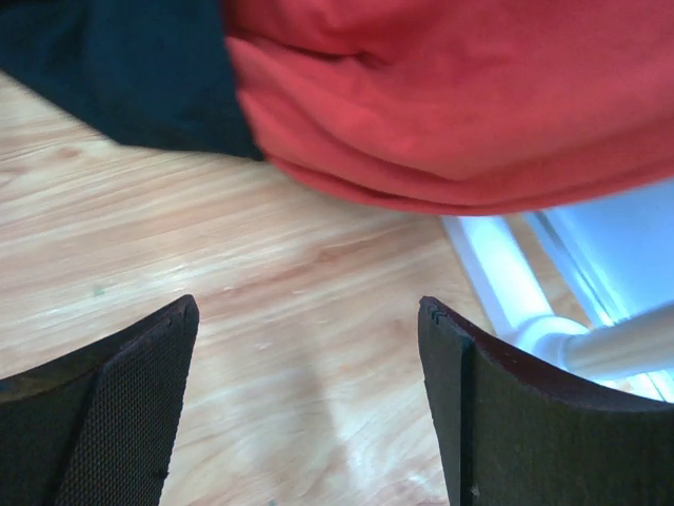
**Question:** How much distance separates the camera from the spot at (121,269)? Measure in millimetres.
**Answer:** Approx. 237 mm

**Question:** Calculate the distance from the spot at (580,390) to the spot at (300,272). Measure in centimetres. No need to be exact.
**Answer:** Approx. 20 cm

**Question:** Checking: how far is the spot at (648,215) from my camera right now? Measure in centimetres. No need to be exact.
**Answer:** Approx. 33 cm

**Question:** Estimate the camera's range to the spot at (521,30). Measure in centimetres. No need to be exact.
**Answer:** Approx. 21 cm

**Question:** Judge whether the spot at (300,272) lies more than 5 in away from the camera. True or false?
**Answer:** True

